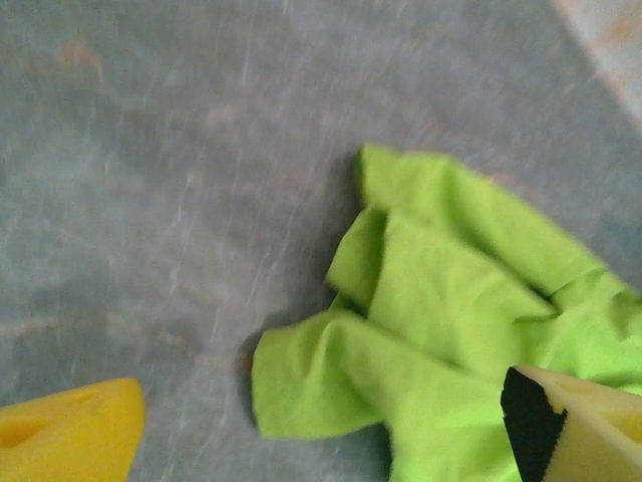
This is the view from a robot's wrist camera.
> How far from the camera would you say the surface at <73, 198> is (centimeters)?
18.8 centimeters
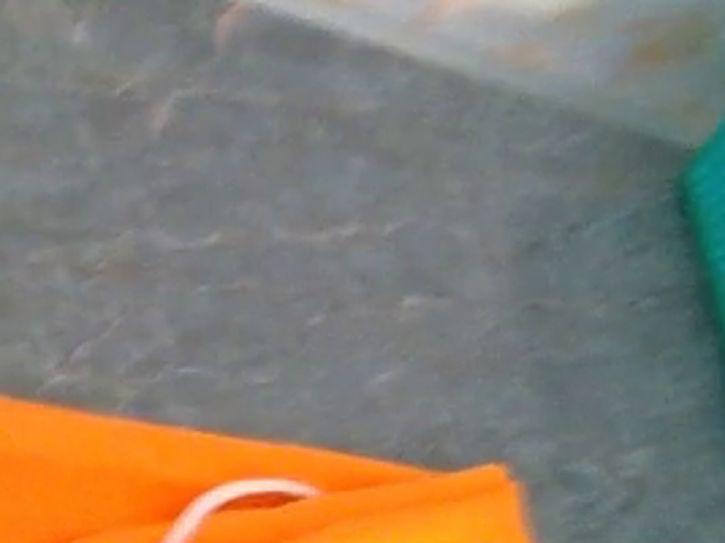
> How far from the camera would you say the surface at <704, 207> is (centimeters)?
63.4 centimeters
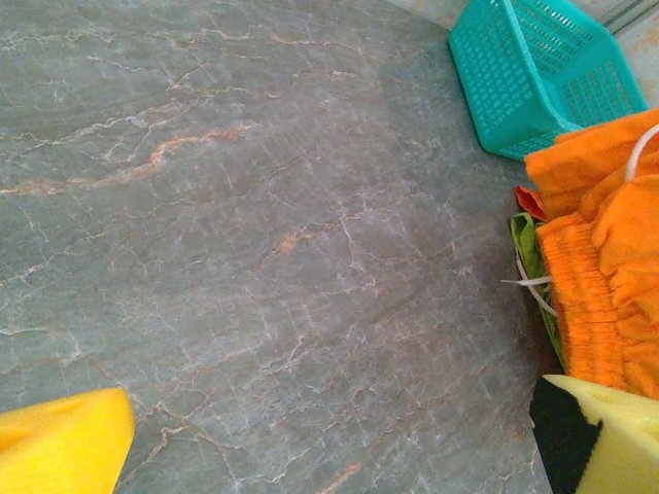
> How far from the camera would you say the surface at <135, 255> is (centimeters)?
25.4 centimeters
